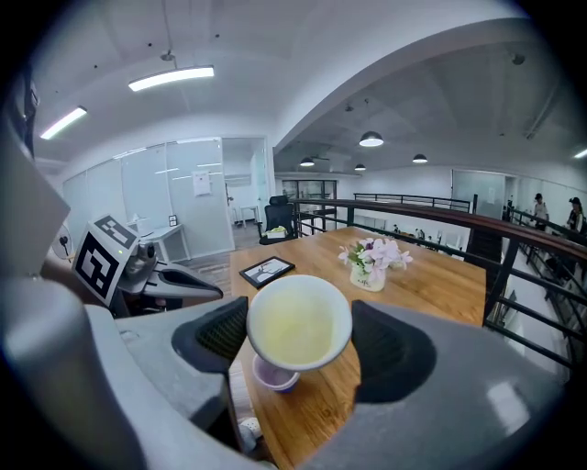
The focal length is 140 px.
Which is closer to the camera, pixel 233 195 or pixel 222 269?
pixel 222 269

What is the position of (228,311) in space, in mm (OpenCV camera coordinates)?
(-36, 42, 64)

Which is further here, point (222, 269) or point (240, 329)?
point (222, 269)

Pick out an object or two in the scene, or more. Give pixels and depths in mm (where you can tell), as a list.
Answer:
- yellow cup (298, 324): 85 mm
- small purple cup (274, 374)

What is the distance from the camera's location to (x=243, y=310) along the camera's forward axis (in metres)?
0.079

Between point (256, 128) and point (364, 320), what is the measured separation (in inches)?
135.22

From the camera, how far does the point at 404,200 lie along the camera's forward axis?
4.824m

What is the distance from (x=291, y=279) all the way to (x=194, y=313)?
0.066m

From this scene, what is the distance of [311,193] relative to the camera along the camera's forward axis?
6.378 metres

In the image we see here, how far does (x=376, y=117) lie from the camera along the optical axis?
120.41 inches

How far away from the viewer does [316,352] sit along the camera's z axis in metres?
0.070

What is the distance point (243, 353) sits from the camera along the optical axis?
250 millimetres

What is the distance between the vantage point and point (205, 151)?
2242 millimetres

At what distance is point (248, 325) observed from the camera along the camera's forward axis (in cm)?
7.7

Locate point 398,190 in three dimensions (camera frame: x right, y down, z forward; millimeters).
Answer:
(4323, -1776, 4988)

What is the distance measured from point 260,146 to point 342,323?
11.542 ft

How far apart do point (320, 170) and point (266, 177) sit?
3305 mm

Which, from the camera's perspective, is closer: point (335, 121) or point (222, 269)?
point (222, 269)
